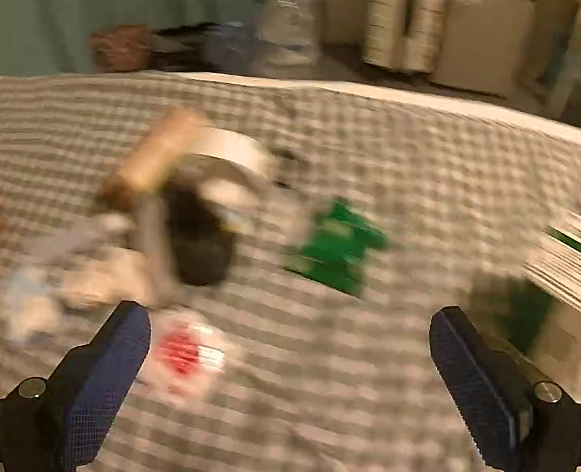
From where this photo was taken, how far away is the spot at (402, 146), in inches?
15.5 inches
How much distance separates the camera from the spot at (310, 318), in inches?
11.9 inches
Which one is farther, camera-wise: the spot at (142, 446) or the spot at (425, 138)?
the spot at (425, 138)
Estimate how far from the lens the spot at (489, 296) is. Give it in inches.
12.0 inches
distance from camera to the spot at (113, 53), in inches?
57.4 inches
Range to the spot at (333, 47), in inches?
70.3 inches
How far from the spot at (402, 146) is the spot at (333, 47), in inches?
63.8 inches
